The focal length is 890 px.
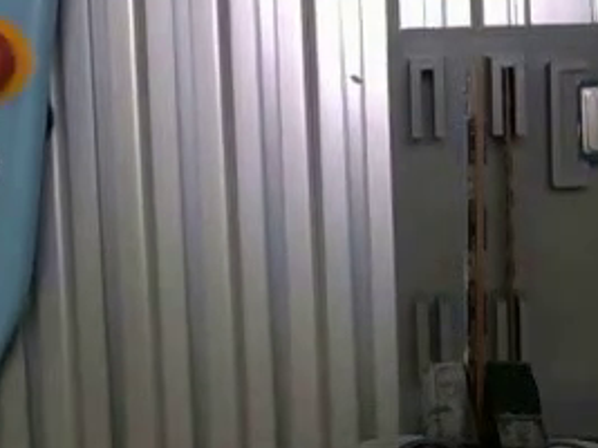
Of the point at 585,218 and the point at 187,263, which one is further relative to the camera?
the point at 187,263

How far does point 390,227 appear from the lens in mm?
422

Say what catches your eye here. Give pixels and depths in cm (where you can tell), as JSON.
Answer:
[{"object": "grey holder", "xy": [578, 290], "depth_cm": 41.2}, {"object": "slatted table", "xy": [245, 135], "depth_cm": 42.3}, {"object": "ram", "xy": [475, 204]}]

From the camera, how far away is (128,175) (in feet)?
1.414

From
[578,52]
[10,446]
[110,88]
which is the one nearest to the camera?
[578,52]

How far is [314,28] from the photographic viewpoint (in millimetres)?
412

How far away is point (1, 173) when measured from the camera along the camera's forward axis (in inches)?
15.91

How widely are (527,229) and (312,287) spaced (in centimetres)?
10.6

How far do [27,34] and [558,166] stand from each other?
24.2 centimetres

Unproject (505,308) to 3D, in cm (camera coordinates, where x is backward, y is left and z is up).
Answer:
(-40.6, -9.5, -3.8)

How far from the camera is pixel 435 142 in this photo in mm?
410

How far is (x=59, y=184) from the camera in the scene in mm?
436

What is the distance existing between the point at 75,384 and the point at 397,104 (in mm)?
206

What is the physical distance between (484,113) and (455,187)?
0.126 ft

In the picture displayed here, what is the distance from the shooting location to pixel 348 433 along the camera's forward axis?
43.8 cm

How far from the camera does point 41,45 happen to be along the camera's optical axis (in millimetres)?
394

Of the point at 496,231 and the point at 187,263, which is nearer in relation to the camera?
the point at 496,231

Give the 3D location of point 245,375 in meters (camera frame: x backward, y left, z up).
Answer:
(-0.442, 0.025, -0.072)
